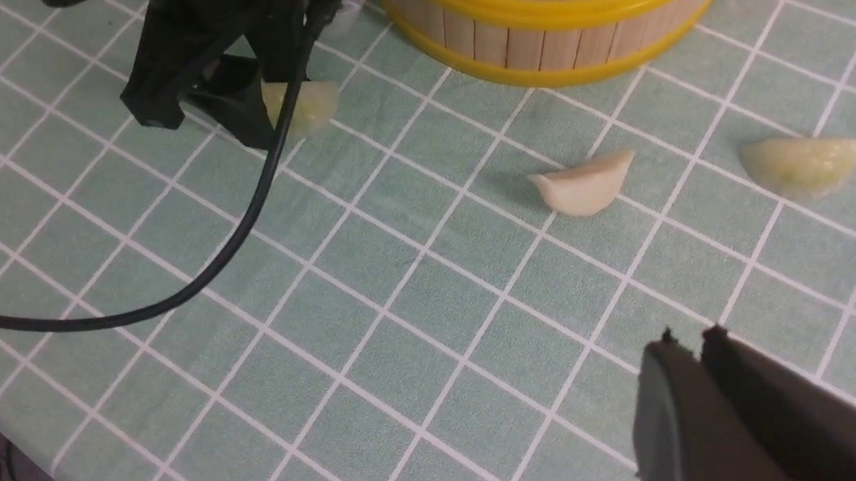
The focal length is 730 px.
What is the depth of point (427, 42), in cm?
42.1
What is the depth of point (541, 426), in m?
0.346
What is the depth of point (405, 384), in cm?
35.9
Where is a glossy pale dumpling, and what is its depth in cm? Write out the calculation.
Location: (801, 167)
Edges: (801, 138), (801, 199)
Span in pixels = 199 - 138 = 61 px
Physical span ≈ 3.1 cm
Depth = focal length × physical span / span in pixels = 730 × 3.1 / 61 = 37.1 cm
